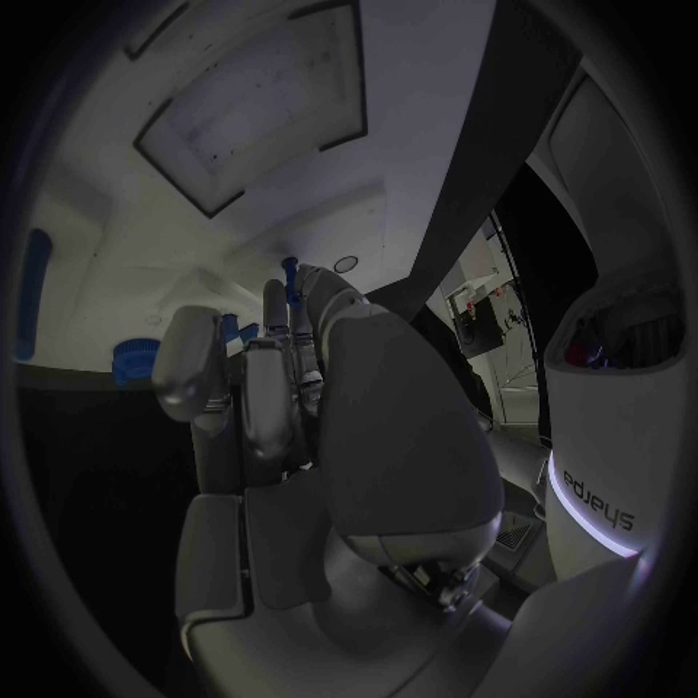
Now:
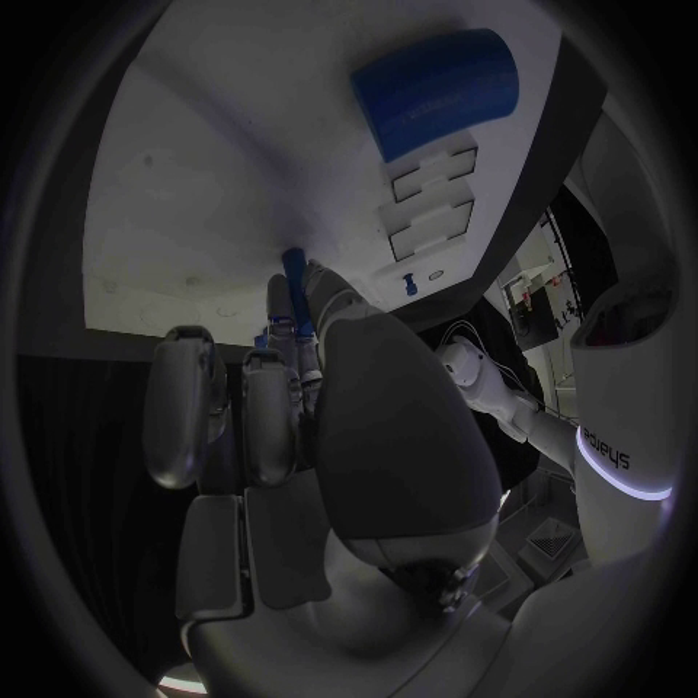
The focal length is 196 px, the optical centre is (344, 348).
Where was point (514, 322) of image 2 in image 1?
[458, 331]
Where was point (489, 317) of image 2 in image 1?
[433, 327]
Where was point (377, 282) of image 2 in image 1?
[238, 280]
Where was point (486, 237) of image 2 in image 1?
[428, 201]
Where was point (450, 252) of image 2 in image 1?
[362, 220]
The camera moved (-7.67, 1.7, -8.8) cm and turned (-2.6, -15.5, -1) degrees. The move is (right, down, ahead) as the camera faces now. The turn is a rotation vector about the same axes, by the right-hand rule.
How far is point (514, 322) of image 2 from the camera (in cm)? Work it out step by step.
In image 1: (458, 331)
Lens distortion: too large to triangulate
Estimated depth ≈ 125.8 cm
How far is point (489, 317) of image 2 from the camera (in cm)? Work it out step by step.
In image 1: (433, 327)
Lens distortion: too large to triangulate
Estimated depth ≈ 125.5 cm
